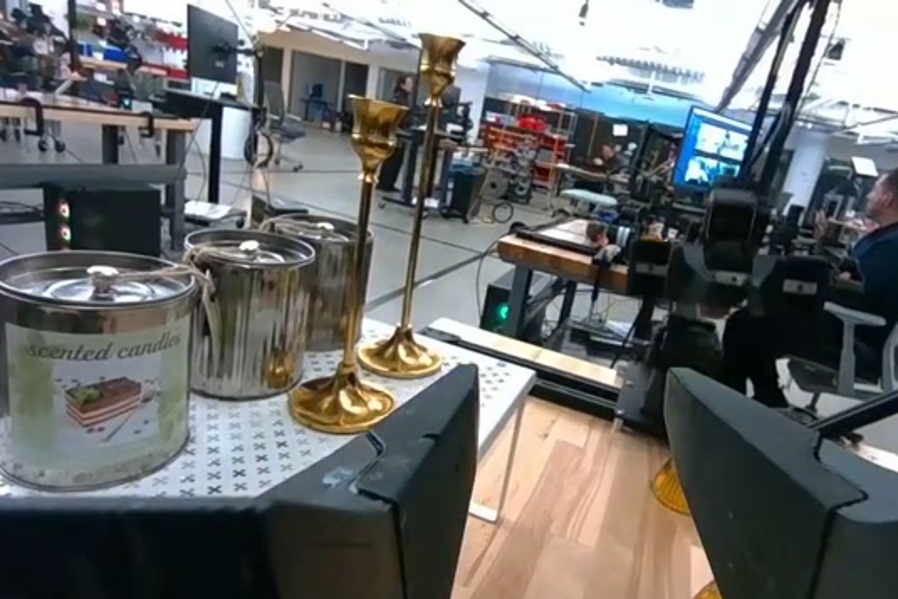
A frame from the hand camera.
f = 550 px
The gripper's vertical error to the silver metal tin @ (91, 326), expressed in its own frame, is 3.2 centimeters down.
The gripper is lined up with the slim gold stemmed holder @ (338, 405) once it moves 13.0 centimeters left and 12.1 centimeters down.
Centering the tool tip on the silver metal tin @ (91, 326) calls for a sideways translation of 19.8 centimeters left.
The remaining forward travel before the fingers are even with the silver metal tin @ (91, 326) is 11.8 centimeters.
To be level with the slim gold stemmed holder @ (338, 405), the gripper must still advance 20.6 centimeters.
